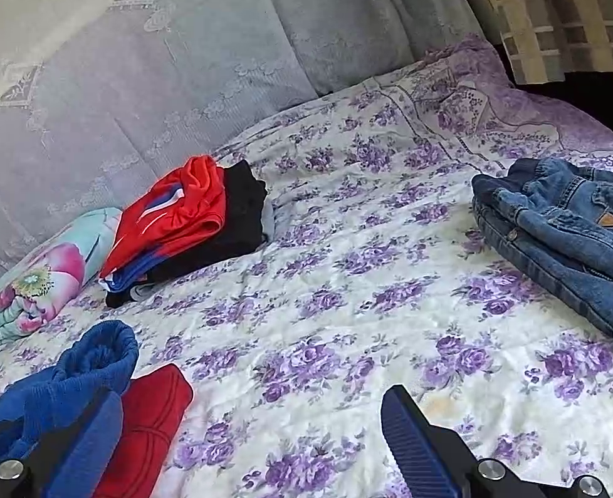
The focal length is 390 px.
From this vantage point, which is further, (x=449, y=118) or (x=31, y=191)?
(x=31, y=191)

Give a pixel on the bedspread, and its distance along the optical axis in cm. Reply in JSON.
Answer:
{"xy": [314, 338], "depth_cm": 29.0}

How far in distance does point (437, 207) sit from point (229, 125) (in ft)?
1.915

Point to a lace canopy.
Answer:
(126, 50)

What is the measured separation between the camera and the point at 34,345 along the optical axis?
52.1 centimetres

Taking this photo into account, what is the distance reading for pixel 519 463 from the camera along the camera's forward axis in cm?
12.8

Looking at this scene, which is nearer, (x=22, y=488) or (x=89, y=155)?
(x=22, y=488)

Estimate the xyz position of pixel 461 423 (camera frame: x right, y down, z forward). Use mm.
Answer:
(79, 83, 166)

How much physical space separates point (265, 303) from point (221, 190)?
0.749 feet

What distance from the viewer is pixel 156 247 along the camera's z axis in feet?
1.729

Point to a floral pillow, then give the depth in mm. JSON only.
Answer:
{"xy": [38, 282], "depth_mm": 616}

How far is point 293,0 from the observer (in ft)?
2.423

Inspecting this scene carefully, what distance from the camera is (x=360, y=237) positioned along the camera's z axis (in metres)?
0.443

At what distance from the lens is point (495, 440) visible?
0.146m

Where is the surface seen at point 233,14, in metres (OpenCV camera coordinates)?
(-0.144, -0.537, 0.751)

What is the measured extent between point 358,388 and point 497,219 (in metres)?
0.189

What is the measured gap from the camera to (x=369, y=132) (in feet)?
2.286

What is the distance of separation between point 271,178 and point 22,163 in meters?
0.753

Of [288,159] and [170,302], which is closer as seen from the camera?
[170,302]

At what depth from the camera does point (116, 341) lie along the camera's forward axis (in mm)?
234
